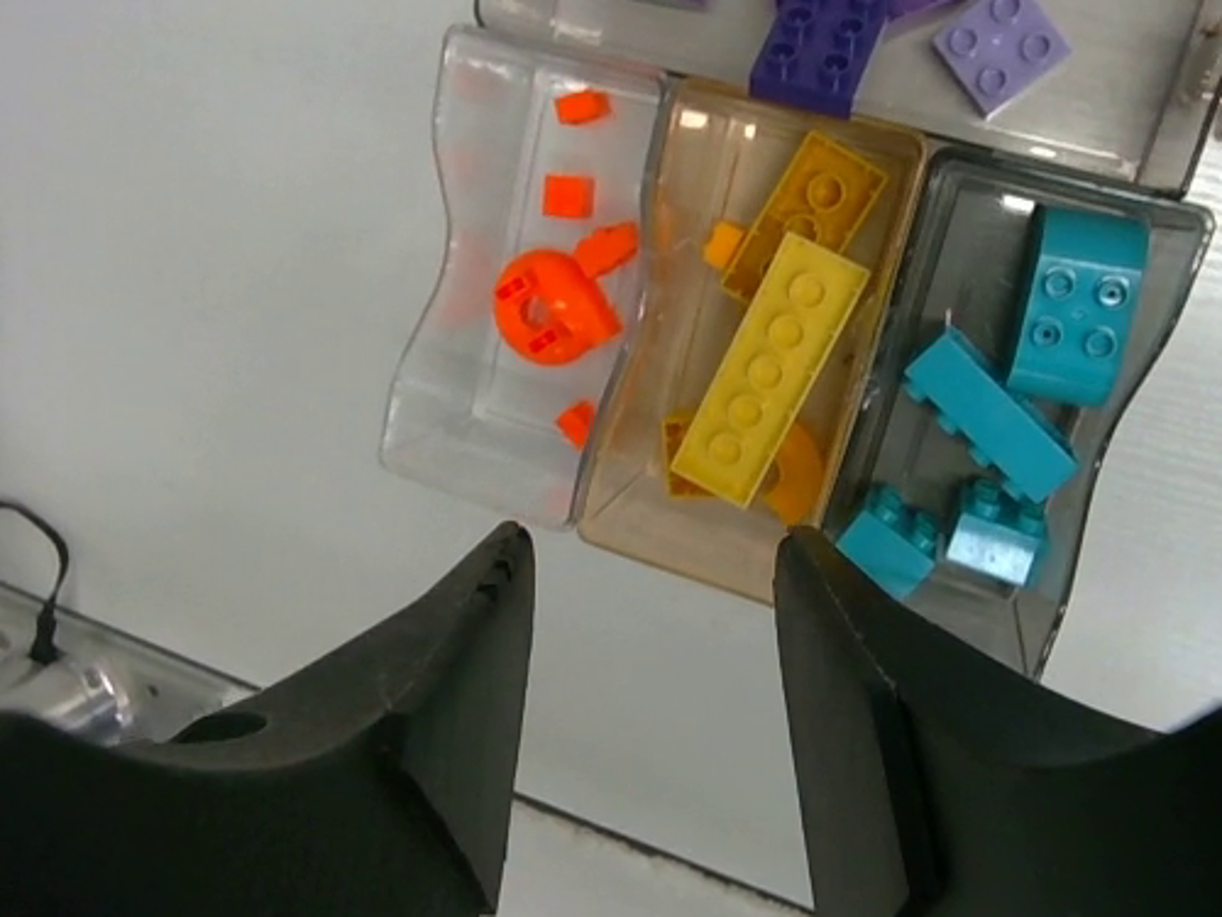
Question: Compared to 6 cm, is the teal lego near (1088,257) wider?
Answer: No.

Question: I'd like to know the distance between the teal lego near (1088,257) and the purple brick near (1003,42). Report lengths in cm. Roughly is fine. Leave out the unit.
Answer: 7

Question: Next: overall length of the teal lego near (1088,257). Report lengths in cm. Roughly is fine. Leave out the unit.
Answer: 6

